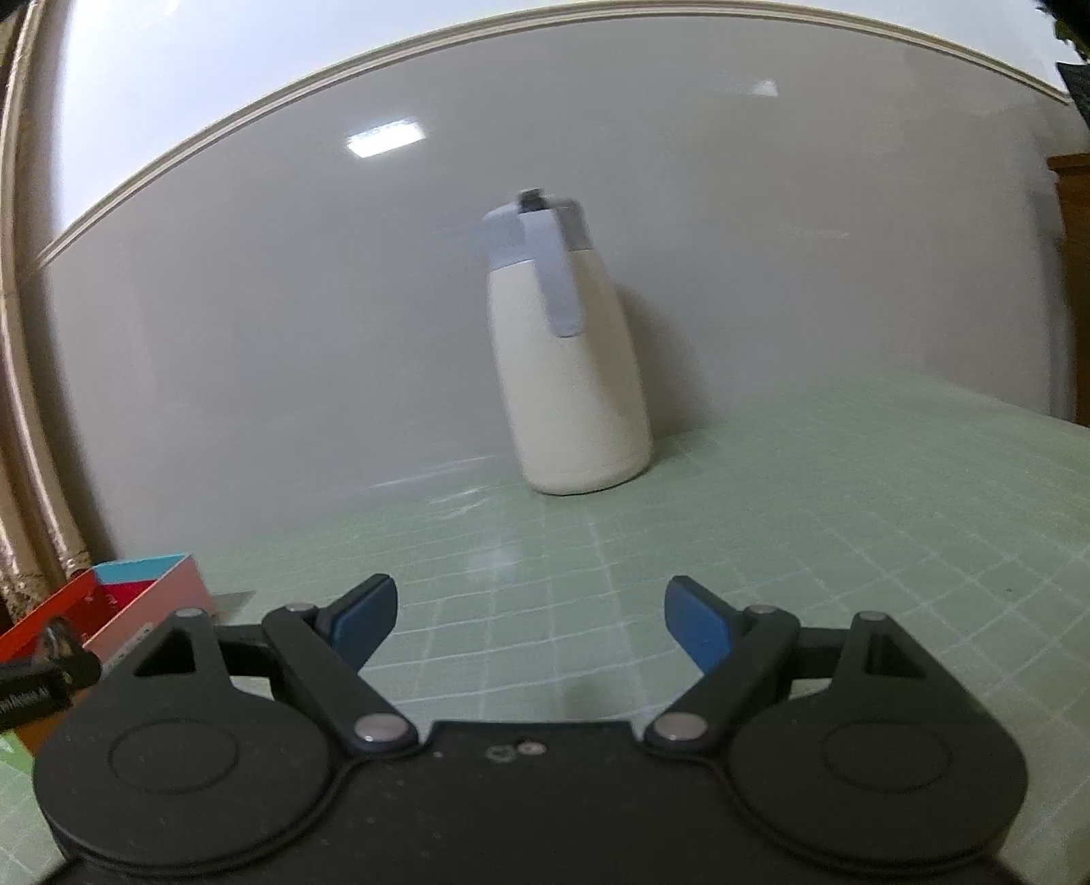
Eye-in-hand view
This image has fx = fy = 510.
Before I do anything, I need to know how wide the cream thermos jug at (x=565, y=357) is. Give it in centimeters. About 11.7 cm, judging by the image.
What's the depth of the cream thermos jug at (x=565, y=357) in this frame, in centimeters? I'd estimate 40.2 cm.
